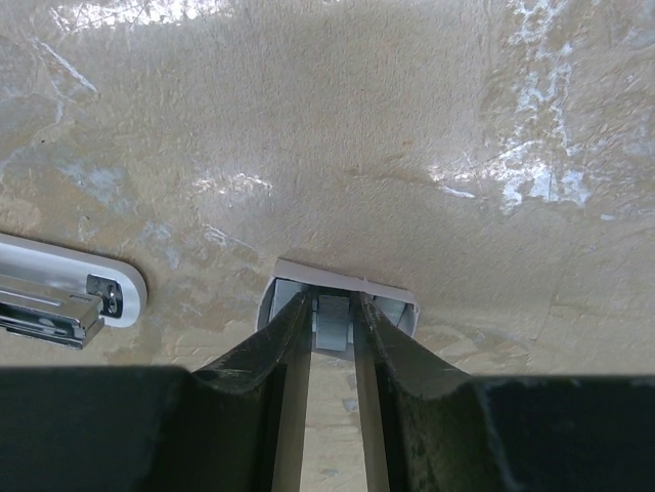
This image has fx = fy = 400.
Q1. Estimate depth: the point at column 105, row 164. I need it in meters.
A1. Approximately 0.145 meters

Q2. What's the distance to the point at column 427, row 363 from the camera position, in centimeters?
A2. Approximately 8.1 centimeters

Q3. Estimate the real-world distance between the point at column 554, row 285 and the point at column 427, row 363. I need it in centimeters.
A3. Approximately 9.8 centimeters

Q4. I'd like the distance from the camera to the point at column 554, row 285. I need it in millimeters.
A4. Approximately 154 millimeters

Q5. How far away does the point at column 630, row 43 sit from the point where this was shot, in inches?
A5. Approximately 4.6 inches

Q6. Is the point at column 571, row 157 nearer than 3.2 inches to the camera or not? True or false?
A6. False

